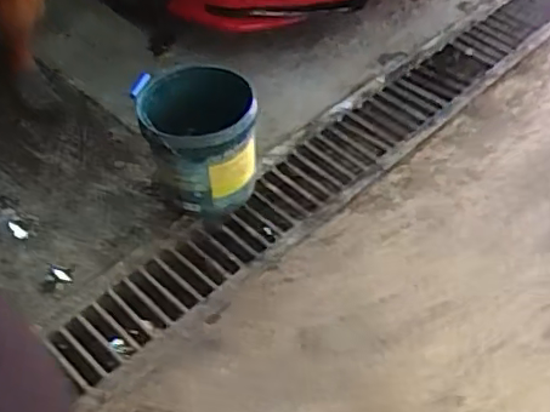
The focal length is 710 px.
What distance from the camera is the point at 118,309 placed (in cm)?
181.8

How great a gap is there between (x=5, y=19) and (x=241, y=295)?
116.8 centimetres

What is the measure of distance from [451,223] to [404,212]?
0.406 ft

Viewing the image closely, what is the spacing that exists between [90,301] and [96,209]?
349mm

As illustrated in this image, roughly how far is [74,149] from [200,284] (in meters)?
0.634

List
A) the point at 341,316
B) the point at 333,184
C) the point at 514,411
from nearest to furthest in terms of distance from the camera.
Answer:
the point at 514,411, the point at 341,316, the point at 333,184

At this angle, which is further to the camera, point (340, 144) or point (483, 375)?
point (340, 144)

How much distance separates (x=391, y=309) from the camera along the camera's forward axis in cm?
172.3

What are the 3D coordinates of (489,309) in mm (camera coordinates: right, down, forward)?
(516, 249, 1729)

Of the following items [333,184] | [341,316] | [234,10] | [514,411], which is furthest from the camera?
[234,10]

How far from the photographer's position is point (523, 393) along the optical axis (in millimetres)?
1579

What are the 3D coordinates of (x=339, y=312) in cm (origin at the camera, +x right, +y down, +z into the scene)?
(15.6, 25.7, 172.9)

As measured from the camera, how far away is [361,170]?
6.829ft

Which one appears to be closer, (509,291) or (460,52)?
(509,291)

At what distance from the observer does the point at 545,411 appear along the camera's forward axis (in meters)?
1.548

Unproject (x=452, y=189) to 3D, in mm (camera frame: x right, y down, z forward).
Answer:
(490, -45, 1989)

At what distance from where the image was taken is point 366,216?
76.38 inches

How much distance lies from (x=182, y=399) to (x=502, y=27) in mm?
1720

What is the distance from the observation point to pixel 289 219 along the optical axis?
6.536 feet

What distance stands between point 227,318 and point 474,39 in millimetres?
1344

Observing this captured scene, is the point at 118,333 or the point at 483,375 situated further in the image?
the point at 118,333

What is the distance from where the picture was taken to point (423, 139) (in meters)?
2.113

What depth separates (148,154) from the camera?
2062 millimetres
